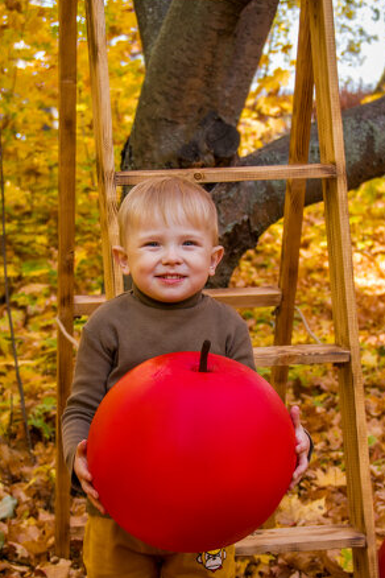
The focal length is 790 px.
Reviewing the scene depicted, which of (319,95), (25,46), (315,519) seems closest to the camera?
(319,95)

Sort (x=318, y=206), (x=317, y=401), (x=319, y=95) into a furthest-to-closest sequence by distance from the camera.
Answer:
1. (x=318, y=206)
2. (x=317, y=401)
3. (x=319, y=95)

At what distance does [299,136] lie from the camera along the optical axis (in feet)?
10.1

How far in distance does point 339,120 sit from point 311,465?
2179 millimetres

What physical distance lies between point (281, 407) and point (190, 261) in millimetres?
492

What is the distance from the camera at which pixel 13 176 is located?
6.96 meters

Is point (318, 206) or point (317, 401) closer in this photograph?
point (317, 401)

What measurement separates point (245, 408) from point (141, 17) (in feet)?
11.1

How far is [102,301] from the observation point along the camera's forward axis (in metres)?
2.87

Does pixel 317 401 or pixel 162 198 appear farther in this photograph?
pixel 317 401

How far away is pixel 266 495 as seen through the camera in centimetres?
173

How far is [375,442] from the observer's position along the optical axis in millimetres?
4500

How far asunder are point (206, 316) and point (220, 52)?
204 cm

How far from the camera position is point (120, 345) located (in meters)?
2.17

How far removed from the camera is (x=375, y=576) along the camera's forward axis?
2.50 m

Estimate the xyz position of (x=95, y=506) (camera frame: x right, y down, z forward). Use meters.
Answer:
(-0.27, 0.60, 2.14)

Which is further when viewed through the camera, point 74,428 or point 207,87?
point 207,87

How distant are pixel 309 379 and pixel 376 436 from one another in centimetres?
84

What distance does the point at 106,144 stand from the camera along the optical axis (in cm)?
250

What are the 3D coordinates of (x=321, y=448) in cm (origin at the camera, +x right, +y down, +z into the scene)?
(73, 90, 445)

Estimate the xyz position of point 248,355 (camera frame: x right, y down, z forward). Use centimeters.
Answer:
(16, 19, 227)

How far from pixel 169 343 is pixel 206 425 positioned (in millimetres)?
533

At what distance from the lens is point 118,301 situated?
224 cm
